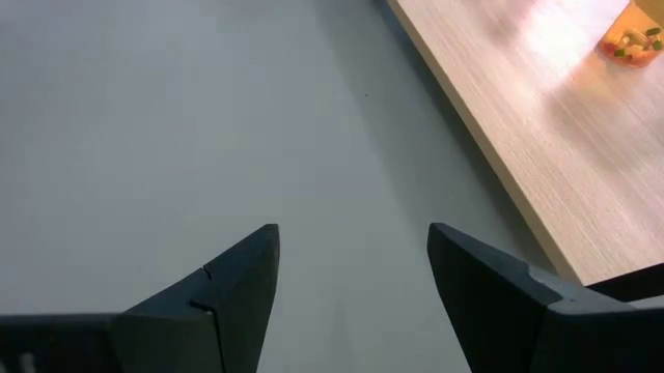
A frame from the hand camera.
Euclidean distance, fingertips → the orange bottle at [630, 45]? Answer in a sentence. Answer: The straight-line distance between the gripper tips and the orange bottle at [630, 45] is 27.8 cm.
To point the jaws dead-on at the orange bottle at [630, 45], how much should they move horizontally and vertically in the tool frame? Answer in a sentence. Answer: The alignment correction needed for the orange bottle at [630, 45] in the tool frame is 21.0 cm right and 6.7 cm up.
